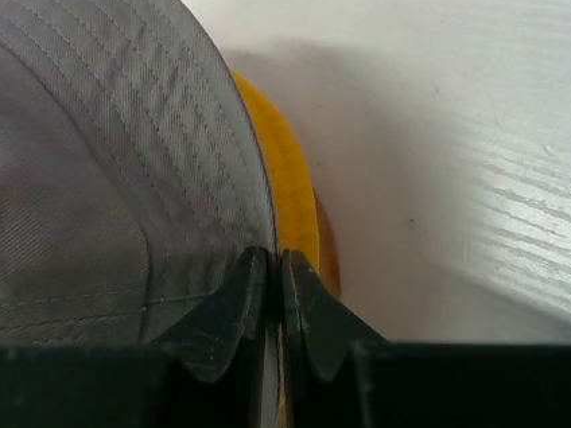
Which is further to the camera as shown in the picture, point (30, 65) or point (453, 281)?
point (453, 281)

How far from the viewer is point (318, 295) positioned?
0.104 meters

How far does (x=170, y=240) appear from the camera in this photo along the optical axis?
0.447ft

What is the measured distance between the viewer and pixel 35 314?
11.6 cm

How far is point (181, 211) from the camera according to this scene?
13.9cm

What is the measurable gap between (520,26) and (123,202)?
0.153 meters

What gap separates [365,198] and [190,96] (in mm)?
105

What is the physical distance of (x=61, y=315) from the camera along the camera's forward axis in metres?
0.119

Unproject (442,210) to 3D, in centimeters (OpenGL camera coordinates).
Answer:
(6.0, 0.1, -20.3)

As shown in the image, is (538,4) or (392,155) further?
(392,155)

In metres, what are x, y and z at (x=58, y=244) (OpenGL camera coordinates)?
(-0.052, -0.007, -0.120)

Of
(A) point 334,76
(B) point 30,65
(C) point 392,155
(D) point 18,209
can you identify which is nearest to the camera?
(D) point 18,209

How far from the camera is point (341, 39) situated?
242mm

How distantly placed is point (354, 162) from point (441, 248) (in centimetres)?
5.4

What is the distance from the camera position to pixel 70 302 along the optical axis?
120 millimetres

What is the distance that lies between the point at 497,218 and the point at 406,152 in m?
0.046

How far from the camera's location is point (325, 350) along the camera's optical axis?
3.05 inches

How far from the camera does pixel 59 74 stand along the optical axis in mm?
141

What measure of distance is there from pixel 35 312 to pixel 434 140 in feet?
0.505

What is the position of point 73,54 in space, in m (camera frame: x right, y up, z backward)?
(-0.059, 0.044, -0.143)

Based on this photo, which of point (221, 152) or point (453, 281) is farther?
point (453, 281)

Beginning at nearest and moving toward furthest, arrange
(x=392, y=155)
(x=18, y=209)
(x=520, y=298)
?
1. (x=18, y=209)
2. (x=520, y=298)
3. (x=392, y=155)

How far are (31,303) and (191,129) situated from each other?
59 mm
